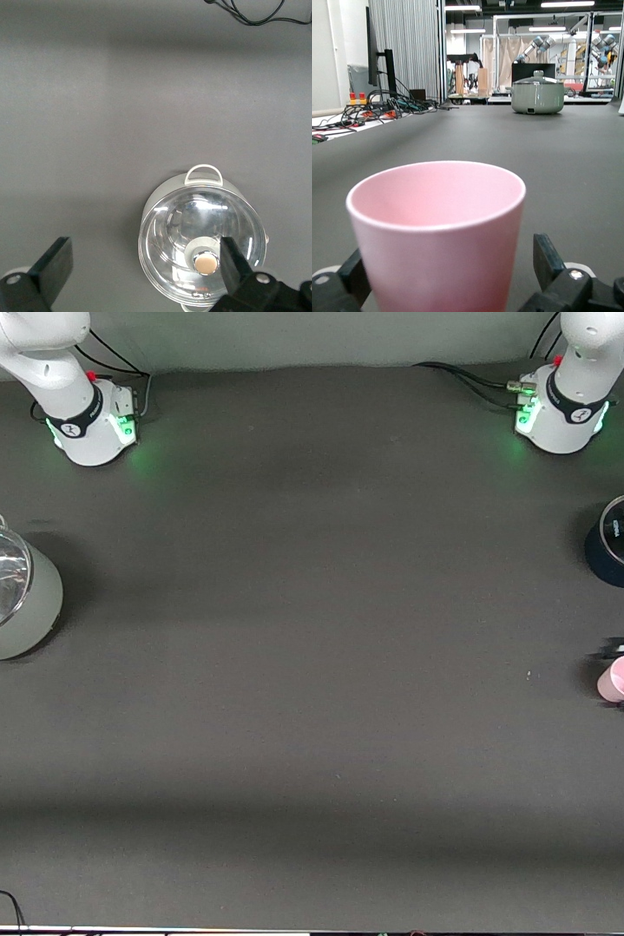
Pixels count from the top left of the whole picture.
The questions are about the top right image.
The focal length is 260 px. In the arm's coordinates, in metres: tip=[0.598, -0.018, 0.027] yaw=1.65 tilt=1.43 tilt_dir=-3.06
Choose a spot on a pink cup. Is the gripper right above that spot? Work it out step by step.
Pink cup: pixel (437, 233)
Going straight down, the gripper lands at: (461, 281)
Offset right in the image ≈ 0.000 m
Offset up in the image ≈ -0.075 m (measured parallel to the ground, though from here the point appears above the landing spot)
Image right, in the arm's axes = (cos(yaw), sin(yaw)) = (cos(1.65), sin(1.65)) = (-0.079, 0.997)
Image up, in the arm's axes = (-sin(yaw), cos(yaw)) = (-0.997, -0.079)
Move = offset right · image right + offset up · image up = 0.000 · (-0.079, 0.997) + (-0.075) · (-0.997, -0.079) = (0.075, 0.006) m
Target = tip + move = (0.598, -0.018) + (0.075, 0.006) = (0.673, -0.012) m
Length of the move = √(0.075² + 0.006²) = 0.075 m
Lined up (within 0.02 m)? 0.075 ≥ 0.02, so no
